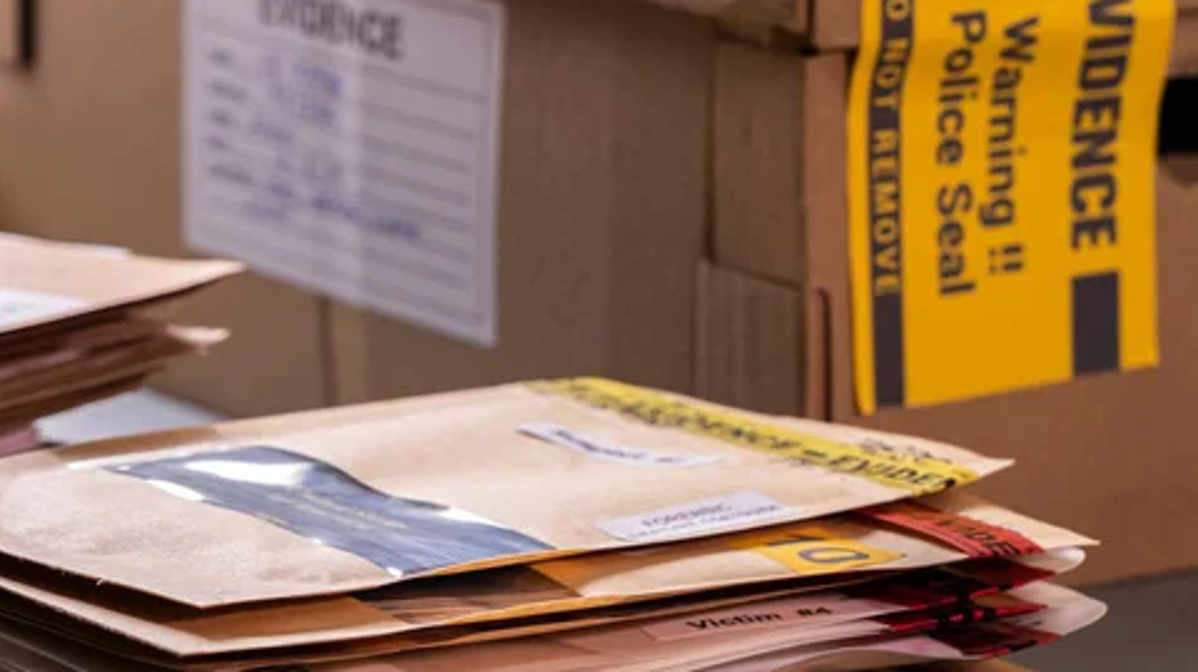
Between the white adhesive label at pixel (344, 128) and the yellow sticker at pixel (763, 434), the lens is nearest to the yellow sticker.
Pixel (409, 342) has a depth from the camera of 1157 mm.
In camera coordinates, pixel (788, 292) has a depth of 1009 mm.
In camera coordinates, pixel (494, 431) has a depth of 951 mm.
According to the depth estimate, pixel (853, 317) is 1011 mm from the camera.
